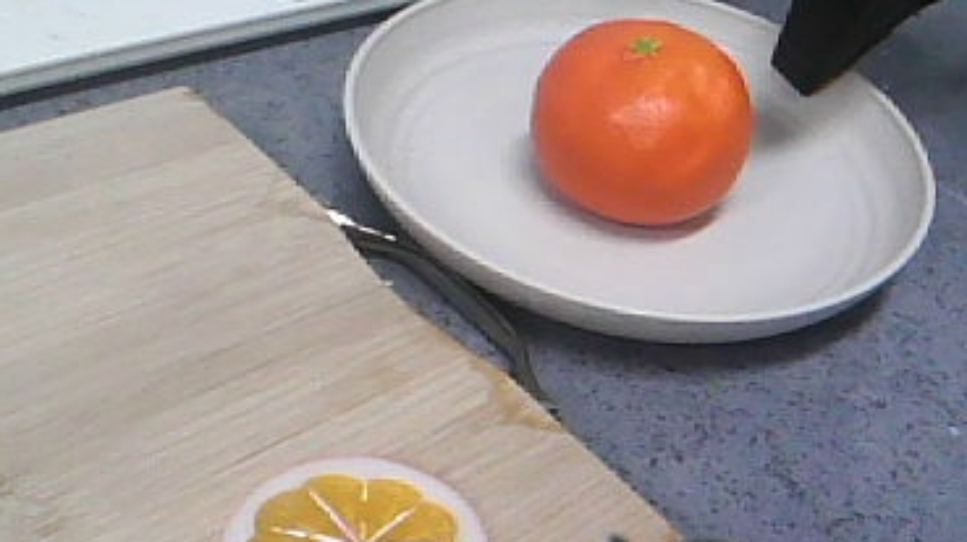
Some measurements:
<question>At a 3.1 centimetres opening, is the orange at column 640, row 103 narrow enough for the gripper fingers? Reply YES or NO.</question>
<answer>NO</answer>
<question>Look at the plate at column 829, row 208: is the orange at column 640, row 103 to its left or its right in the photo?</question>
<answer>left</answer>
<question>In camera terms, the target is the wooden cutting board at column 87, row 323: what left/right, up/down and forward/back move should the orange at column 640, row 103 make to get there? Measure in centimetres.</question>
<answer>14.0 centimetres to the left, 6.8 centimetres down and 6.4 centimetres back</answer>
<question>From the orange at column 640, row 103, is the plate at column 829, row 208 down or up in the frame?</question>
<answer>down</answer>
